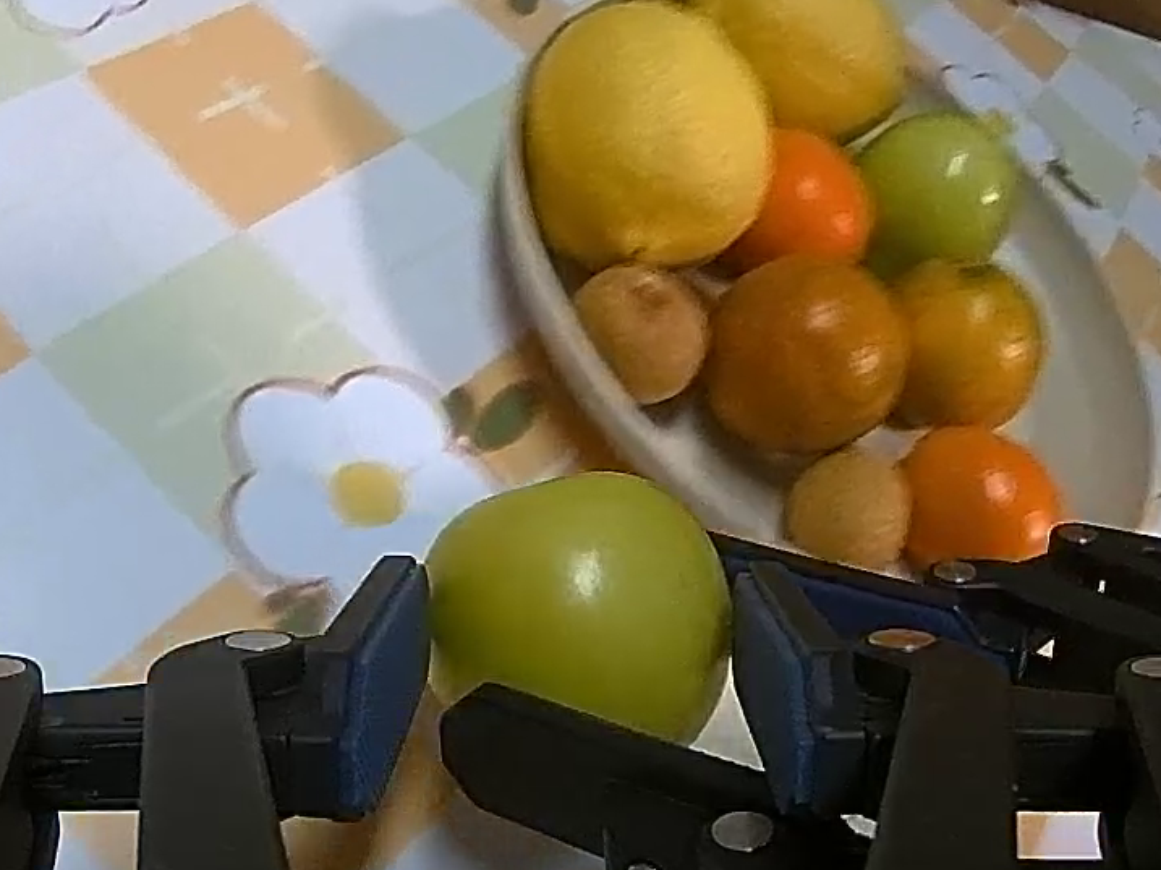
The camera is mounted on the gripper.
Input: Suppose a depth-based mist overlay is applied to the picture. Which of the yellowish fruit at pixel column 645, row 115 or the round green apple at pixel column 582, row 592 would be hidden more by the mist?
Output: The yellowish fruit
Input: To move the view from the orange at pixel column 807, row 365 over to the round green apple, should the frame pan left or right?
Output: Left
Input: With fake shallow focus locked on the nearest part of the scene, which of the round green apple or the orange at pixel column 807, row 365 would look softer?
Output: The orange
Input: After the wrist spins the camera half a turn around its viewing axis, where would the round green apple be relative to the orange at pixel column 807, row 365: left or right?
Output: Right
